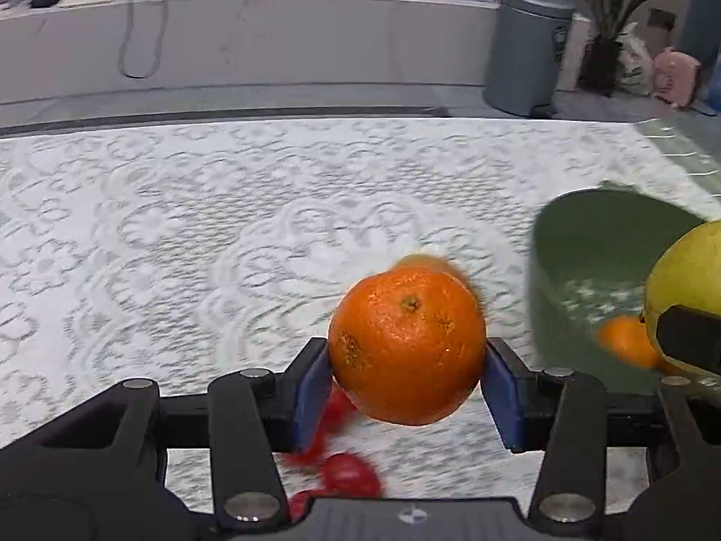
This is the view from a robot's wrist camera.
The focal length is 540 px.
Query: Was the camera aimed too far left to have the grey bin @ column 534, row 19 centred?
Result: Yes
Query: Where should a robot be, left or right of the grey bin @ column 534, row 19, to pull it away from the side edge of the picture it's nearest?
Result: Left
